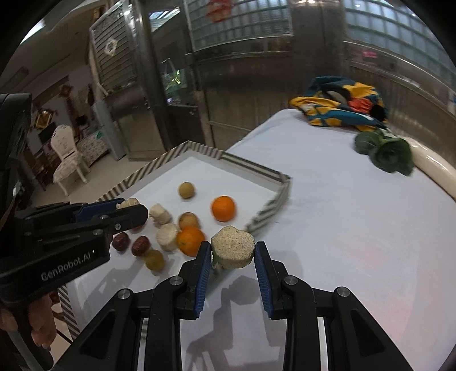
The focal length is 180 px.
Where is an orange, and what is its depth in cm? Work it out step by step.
Position in the image: (224, 206)
Edges: (219, 196), (228, 221)
Size in the image = √((228 − 219)² + (221 − 196)²) = 27 px
Real size ≈ 3.1 cm
Distance = focal length × real size / size in the image = 180 × 3.1 / 27 = 20.7 cm
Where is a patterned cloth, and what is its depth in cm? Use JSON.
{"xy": [328, 93], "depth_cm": 43.7}
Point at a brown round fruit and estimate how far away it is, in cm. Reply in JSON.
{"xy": [141, 245], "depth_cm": 19.5}
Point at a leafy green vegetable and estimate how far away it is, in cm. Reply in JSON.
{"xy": [366, 141], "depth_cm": 28.6}
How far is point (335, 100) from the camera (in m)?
0.430
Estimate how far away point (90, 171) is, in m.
2.308
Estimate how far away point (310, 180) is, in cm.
26.0
